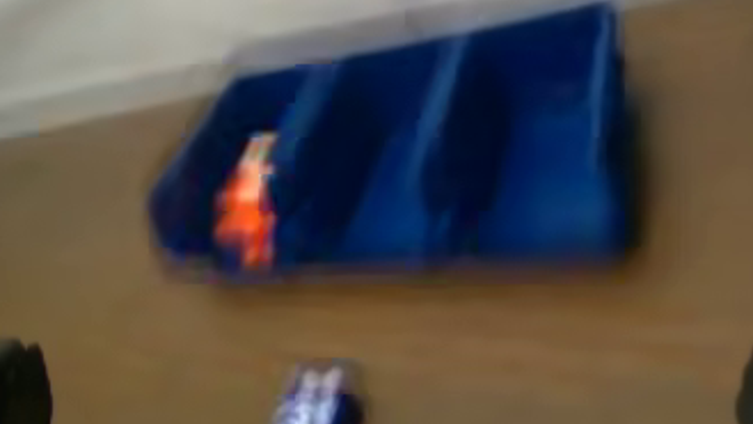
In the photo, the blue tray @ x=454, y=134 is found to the right of the gripper.
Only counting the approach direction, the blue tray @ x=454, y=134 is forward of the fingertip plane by 0.292 m.
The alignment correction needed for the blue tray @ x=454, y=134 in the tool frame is 0.024 m to the right and 0.133 m down.
